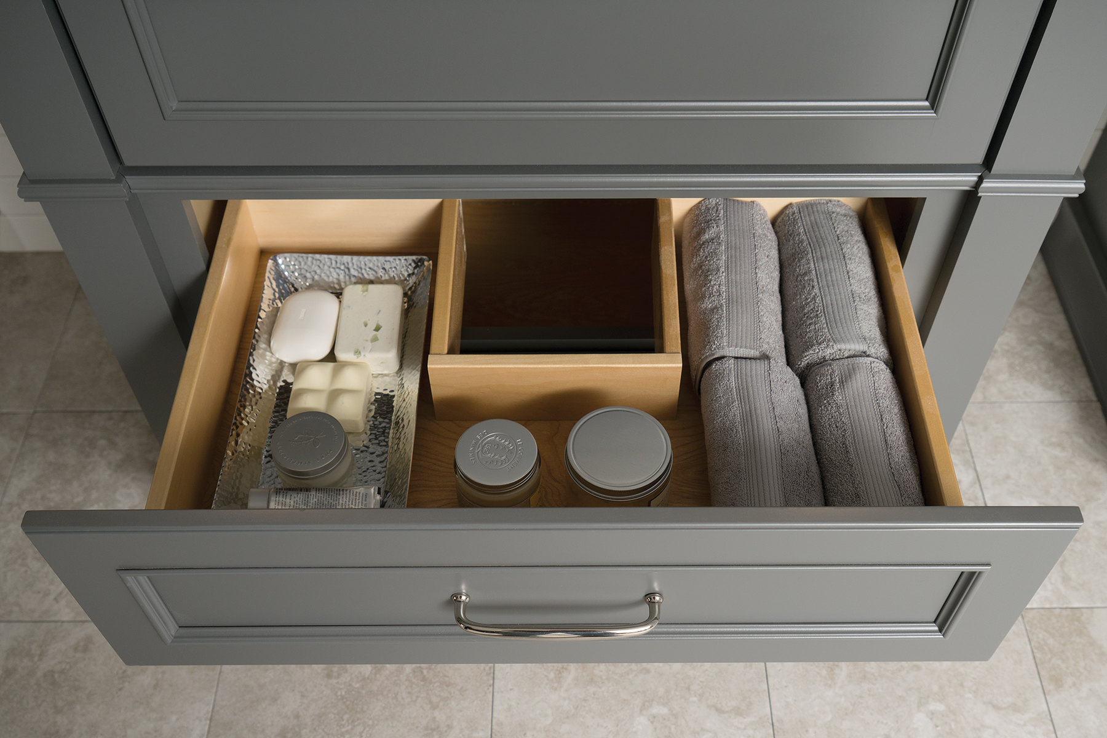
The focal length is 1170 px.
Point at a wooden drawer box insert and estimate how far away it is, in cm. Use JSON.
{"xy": [502, 376], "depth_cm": 92.0}
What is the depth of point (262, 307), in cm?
100.5
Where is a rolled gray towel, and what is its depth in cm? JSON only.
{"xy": [732, 285], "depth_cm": 97.6}
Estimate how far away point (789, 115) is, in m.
0.85
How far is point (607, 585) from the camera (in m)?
0.84
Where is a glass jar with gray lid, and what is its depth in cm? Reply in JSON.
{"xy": [619, 459], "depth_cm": 86.1}
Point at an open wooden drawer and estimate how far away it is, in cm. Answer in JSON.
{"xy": [550, 548], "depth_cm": 79.3}
